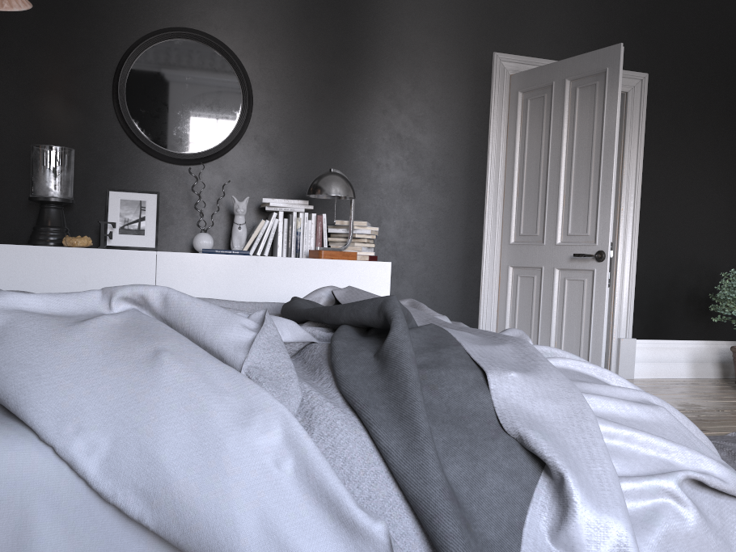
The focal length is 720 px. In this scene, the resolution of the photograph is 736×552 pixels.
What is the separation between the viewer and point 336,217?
5.27 m

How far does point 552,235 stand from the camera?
5144mm

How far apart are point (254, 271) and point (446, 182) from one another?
178 cm

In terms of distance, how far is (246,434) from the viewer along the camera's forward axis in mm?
1267

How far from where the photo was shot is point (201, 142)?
16.3 ft

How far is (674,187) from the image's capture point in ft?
19.8

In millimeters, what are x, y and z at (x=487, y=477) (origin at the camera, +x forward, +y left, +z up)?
(1293, -217, -366)

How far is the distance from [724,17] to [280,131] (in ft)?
13.0

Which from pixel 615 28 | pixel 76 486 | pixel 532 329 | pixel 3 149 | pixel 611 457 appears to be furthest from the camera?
pixel 615 28

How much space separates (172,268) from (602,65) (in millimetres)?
3095

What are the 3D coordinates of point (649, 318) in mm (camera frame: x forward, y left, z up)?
(6012, -2383, -362)

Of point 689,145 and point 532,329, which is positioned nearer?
point 532,329

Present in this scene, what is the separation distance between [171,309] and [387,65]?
13.5 feet

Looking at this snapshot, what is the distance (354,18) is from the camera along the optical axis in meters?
5.25

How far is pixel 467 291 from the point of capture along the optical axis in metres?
5.57

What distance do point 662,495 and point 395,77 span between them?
446 cm

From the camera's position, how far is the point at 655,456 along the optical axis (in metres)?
1.43

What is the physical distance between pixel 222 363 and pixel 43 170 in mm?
3594

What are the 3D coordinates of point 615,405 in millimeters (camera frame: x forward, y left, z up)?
(1534, -534, -280)

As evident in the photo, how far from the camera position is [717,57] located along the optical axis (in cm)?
609

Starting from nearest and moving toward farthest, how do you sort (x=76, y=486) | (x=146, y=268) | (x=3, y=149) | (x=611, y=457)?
1. (x=76, y=486)
2. (x=611, y=457)
3. (x=146, y=268)
4. (x=3, y=149)

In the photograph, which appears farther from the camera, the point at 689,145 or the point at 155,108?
the point at 689,145

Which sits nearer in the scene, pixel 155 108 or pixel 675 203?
pixel 155 108
